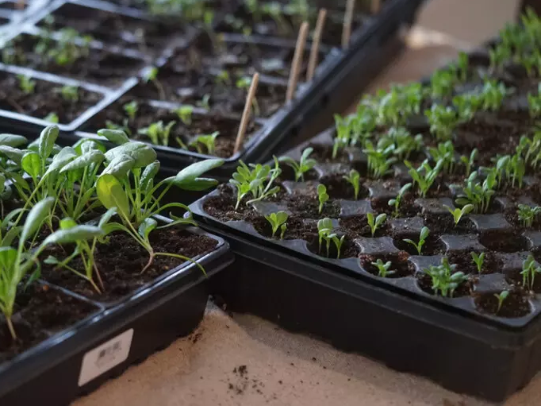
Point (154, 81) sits 55.5 in from the camera.
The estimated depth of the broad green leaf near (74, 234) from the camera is 37.2 in.
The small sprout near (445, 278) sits 39.8 in from the camera.
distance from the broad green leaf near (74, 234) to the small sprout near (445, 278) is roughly 10.9 in
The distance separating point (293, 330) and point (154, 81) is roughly 15.9 in.
